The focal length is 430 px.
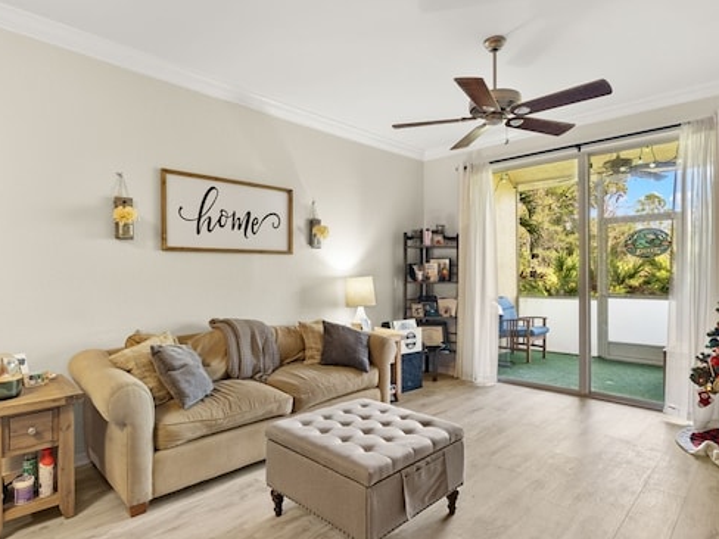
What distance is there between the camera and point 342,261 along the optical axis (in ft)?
15.5

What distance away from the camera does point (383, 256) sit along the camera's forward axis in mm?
5235

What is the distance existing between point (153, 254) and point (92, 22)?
1551mm

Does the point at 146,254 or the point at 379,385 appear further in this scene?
the point at 379,385

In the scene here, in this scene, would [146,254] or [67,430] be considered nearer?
[67,430]

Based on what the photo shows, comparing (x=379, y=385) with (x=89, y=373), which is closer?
(x=89, y=373)

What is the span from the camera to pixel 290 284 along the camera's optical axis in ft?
13.9

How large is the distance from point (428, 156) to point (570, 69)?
2.46 metres

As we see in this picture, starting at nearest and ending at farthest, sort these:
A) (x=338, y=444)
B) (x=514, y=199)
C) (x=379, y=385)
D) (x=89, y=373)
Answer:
(x=338, y=444), (x=89, y=373), (x=379, y=385), (x=514, y=199)

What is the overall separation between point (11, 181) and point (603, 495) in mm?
4008

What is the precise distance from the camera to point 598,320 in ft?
14.8

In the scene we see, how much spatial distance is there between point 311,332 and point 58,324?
1.89 m

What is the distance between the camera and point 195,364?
2764mm

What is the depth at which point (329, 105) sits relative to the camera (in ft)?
13.6

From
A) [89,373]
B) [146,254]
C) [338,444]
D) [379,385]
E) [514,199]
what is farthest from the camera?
[514,199]

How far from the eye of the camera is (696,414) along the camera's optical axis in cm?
354

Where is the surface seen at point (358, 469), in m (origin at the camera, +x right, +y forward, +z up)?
(0.00, 1.87, -0.86)

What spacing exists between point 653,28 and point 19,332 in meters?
4.47

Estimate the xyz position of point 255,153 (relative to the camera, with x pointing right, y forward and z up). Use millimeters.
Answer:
(-943, 3952, 1047)

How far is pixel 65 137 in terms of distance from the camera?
9.45 ft

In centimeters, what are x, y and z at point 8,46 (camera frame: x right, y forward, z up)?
(-216, 267, 137)

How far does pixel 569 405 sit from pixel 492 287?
1.47 m

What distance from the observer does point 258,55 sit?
10.5 ft
